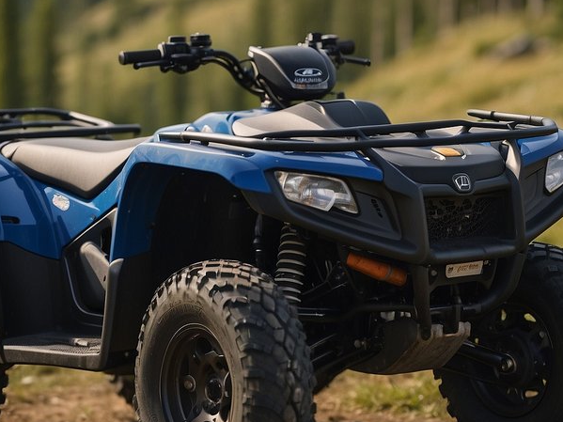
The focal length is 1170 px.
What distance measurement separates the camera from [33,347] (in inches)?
228

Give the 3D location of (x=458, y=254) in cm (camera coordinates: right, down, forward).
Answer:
(72, 18, 475)

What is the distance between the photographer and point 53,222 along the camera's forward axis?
241 inches

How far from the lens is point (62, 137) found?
6.80 meters

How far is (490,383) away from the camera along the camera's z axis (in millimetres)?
5844

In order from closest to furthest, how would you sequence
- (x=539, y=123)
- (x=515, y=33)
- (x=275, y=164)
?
(x=275, y=164), (x=539, y=123), (x=515, y=33)

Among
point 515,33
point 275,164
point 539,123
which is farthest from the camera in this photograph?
point 515,33

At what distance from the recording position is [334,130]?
189 inches

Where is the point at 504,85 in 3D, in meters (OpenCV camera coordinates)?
(8.81, -4.98, 46.25)

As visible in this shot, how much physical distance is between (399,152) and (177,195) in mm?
1234

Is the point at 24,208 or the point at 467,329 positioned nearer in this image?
the point at 467,329

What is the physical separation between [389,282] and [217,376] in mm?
840

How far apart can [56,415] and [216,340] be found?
310 centimetres

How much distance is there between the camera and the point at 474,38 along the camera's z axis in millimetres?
62864

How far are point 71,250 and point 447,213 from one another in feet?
6.96

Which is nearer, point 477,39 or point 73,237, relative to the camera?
point 73,237

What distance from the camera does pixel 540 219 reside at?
5135 mm

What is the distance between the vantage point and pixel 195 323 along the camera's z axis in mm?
4877

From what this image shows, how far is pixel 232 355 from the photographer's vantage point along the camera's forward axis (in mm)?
4642

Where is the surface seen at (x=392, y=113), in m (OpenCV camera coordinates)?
(3.55, -3.13, 37.39)

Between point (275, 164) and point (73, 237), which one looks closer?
point (275, 164)

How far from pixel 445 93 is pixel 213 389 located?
42534 millimetres

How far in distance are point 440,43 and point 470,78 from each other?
670 inches
